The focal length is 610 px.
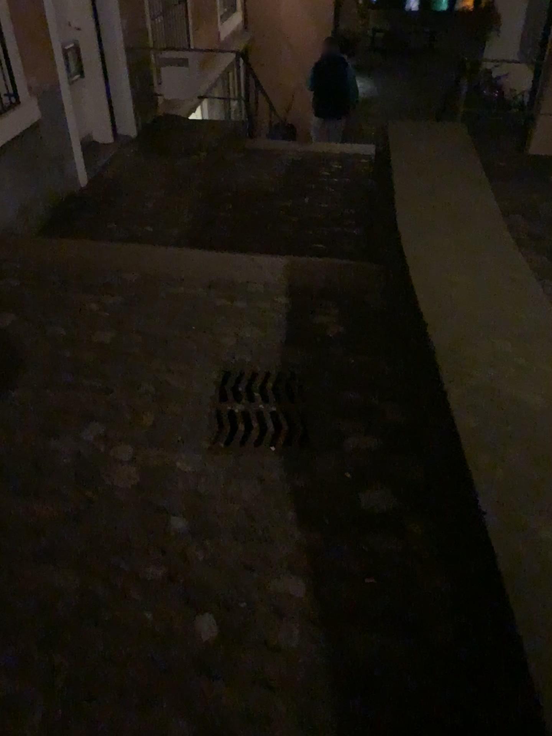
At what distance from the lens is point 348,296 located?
9.84ft

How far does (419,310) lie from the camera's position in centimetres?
232

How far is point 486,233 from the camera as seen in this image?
269cm

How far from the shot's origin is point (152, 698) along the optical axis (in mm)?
1477

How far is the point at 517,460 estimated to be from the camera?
5.39 ft

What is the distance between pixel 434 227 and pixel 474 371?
3.30 ft

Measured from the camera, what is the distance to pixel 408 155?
3.52m

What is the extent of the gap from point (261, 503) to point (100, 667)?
666mm

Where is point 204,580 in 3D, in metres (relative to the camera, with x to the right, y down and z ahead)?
(-0.20, 0.63, 1.74)

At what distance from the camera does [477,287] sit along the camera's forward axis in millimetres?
2361

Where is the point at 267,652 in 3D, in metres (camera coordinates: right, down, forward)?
(-0.02, 0.74, 1.55)

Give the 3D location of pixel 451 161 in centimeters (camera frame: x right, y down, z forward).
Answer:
(97, -109, 335)

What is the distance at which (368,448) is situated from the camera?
2174mm

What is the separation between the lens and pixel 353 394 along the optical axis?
7.96ft
